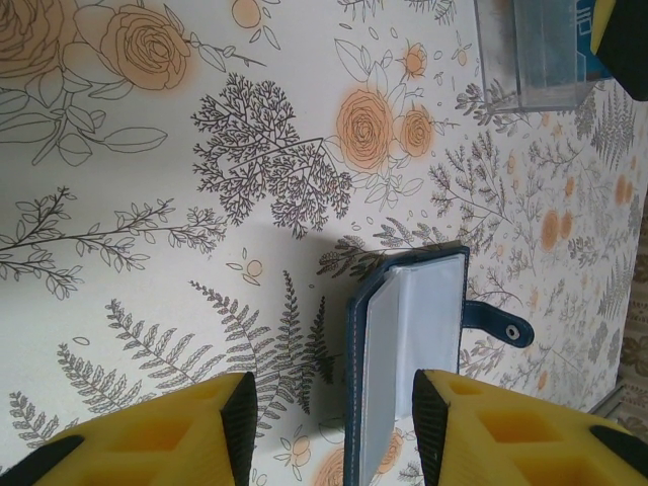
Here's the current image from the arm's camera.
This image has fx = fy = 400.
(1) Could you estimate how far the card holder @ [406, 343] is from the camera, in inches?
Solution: Maybe 9 inches.
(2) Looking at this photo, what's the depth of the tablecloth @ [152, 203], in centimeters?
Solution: About 14 centimeters from the camera.
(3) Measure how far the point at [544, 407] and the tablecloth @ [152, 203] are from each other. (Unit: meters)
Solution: Just about 0.13 meters.
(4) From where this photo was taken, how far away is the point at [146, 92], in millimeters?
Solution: The camera is 134 millimeters from the point at [146, 92].
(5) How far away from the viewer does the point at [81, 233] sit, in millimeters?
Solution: About 127 millimeters.
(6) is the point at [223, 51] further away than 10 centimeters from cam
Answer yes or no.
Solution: Yes.
